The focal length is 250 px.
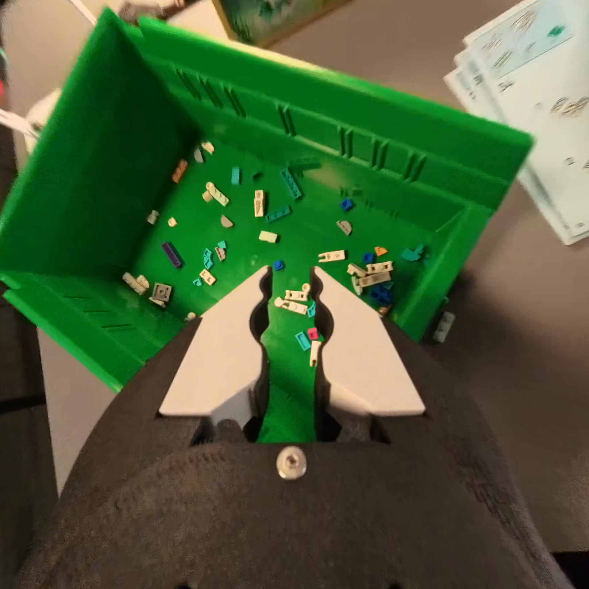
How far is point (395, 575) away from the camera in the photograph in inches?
1.48

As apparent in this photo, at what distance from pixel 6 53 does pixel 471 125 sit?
0.604 m

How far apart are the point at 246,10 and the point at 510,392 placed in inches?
15.38

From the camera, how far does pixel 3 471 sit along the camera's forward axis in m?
1.347

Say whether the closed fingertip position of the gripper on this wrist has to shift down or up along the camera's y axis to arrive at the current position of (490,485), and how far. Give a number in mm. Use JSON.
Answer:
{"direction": "down", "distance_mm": 54}

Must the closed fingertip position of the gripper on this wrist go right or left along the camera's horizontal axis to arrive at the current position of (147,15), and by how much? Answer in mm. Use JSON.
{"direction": "left", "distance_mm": 177}

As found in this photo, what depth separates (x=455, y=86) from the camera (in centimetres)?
21.0

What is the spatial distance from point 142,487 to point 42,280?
0.241 m

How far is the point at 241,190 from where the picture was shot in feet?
0.810

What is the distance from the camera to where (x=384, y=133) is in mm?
141

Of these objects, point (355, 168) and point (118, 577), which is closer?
point (118, 577)

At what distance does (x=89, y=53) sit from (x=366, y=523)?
290 mm

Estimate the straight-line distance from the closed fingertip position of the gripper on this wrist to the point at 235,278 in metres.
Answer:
0.107

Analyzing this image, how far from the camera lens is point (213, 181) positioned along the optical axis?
255 millimetres

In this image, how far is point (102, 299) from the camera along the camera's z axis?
0.223 m

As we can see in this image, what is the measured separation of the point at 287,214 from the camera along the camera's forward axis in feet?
0.758

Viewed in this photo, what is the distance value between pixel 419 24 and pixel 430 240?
0.200 m

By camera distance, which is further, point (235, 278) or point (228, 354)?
point (235, 278)

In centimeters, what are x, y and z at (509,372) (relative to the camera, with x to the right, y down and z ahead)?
(16.3, 5.9, 18.7)

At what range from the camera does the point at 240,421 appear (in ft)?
0.230

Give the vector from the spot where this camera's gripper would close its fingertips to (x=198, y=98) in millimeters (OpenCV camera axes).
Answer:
(-79, -147, 52)

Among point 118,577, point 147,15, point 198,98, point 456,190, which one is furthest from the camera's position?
point 147,15

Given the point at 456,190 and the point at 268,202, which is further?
the point at 268,202

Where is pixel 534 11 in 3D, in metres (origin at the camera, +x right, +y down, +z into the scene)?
(0.174, -0.206, 0.179)

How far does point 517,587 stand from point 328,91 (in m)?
0.185

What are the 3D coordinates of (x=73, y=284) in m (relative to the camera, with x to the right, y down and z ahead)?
(-0.198, -0.009, 0.221)

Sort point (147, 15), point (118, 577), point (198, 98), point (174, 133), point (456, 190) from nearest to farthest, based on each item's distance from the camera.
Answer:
1. point (118, 577)
2. point (456, 190)
3. point (198, 98)
4. point (174, 133)
5. point (147, 15)
